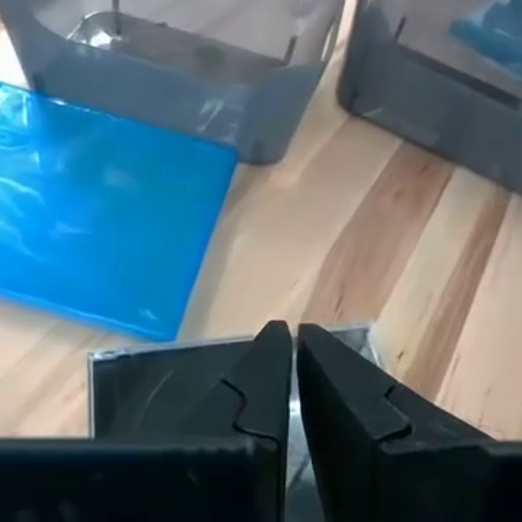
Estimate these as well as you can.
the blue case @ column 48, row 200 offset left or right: left: 124 millimetres
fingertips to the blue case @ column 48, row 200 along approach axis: 154 millimetres
